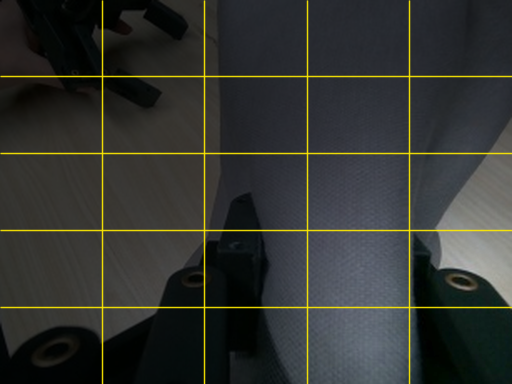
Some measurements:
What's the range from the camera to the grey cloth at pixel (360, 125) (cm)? The grey cloth at pixel (360, 125) sits about 7.3 cm away.
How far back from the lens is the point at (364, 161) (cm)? Roughly 7.2 cm from the viewpoint.
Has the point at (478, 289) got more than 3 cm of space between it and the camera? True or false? true
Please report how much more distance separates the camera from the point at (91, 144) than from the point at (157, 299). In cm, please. Just about 8.6 cm.
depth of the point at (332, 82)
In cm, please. Its depth is about 7.7 cm.
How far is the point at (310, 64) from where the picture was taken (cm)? Close to 8.0 cm.
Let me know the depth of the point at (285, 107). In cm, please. Somewhere near 7.9 cm.
